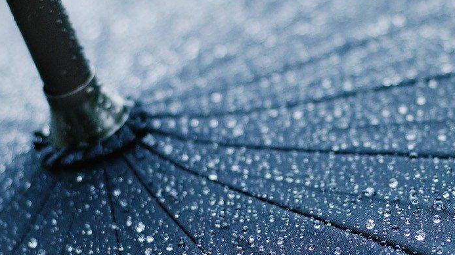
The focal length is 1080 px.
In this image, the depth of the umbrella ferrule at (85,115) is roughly 20.3 centimeters.
